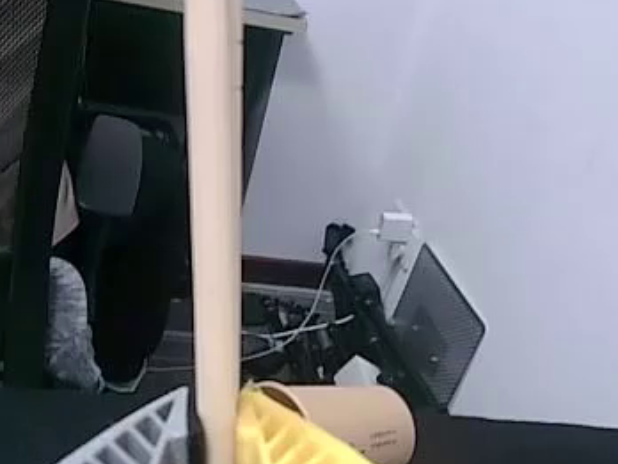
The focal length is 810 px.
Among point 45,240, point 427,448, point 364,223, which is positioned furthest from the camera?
point 364,223

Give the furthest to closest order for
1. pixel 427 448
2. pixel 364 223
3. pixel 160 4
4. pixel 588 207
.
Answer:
pixel 364 223 → pixel 160 4 → pixel 588 207 → pixel 427 448

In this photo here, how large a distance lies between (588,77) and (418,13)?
1.745 feet

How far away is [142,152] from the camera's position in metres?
0.935

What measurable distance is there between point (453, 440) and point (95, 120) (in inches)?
24.16

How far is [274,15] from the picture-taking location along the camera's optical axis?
1384mm

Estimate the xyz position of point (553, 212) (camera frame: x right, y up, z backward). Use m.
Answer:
(0.322, 0.025, -1.097)

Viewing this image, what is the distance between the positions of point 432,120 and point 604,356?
59.2 centimetres

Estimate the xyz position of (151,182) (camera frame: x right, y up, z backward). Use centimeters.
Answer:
(-18.4, 5.8, -93.6)

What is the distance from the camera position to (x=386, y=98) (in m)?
1.591

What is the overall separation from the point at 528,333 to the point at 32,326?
678mm

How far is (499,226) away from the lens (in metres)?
1.213

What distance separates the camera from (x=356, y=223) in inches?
67.65

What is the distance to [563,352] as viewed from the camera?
3.453 feet

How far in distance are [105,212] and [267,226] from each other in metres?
0.912

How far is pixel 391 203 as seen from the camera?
61.77 inches

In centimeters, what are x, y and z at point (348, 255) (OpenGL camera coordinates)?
(8.5, -4.9, -172.1)

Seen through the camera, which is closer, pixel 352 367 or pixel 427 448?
pixel 427 448

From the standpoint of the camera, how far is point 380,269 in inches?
62.44

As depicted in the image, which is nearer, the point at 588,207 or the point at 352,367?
the point at 588,207

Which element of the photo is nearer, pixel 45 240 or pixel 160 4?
pixel 45 240

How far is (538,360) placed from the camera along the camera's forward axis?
110.1cm

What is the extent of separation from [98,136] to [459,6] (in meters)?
0.721
